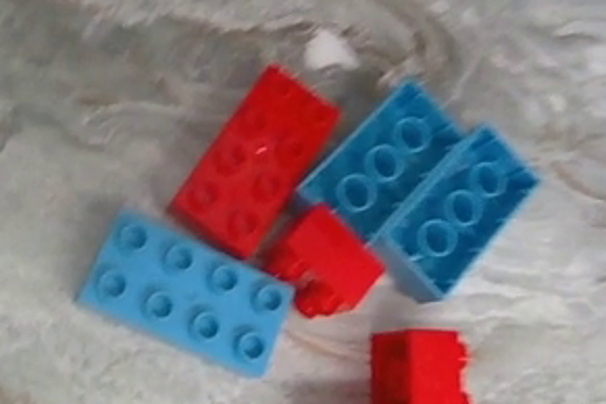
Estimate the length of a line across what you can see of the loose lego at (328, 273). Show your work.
True span ≈ 3.3 cm
Opposite edges: (286, 231), (358, 303)
Span in pixels = √((358 − 286)² + (303 − 231)²) = 102 px
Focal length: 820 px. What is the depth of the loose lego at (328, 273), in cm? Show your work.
Depth = focal length × true span ÷ span in pixels = 820 × 3.3 ÷ 102 = 26.5 cm
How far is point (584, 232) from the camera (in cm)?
33.3
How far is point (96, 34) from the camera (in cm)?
29.9
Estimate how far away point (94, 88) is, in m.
0.29
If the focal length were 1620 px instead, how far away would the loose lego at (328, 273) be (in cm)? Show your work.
Depth = focal length × true span ÷ span in pixels = 1620 × 3.3 ÷ 102 = 52.4 cm
